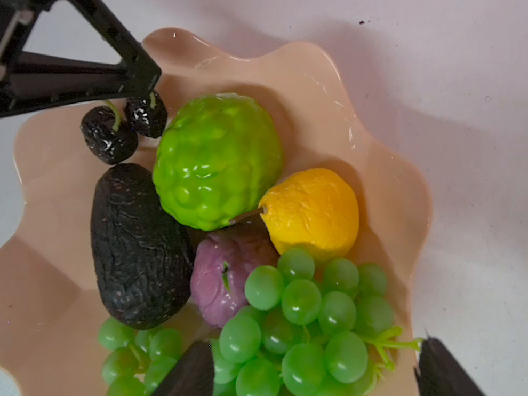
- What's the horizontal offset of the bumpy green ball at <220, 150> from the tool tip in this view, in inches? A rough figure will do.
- left: 2 in
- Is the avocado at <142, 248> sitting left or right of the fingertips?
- left
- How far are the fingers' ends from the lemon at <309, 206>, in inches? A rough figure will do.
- 4 in
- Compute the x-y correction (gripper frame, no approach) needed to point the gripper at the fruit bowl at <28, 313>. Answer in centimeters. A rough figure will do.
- left: 16 cm / down: 8 cm
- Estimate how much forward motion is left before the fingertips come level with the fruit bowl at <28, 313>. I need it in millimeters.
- 85 mm
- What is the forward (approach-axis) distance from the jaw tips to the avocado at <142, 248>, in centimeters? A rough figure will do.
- 9 cm
